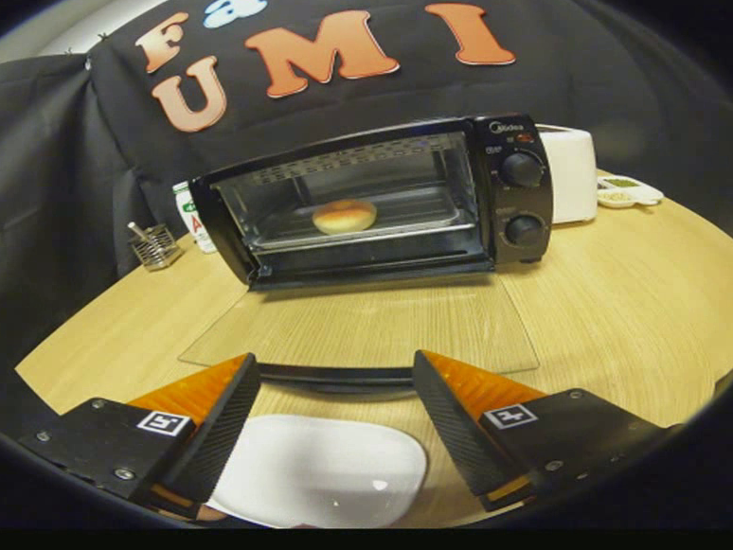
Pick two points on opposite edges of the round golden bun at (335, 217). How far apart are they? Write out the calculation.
Real span ≈ 7.1 cm
Opposite edges: (311, 220), (376, 213)
Span in the image = √((376 - 311)² + (220 - 213)²) = 65 px
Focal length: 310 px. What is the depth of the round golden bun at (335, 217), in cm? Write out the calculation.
Depth = focal length × real span / span in the image = 310 × 7.1 / 65 = 33.9 cm
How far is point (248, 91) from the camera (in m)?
0.76
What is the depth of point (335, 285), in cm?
32.3
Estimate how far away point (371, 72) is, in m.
0.66
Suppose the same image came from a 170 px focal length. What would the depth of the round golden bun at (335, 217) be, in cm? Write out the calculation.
Depth = focal length × real span / span in the image = 170 × 7.1 / 65 = 18.6 cm
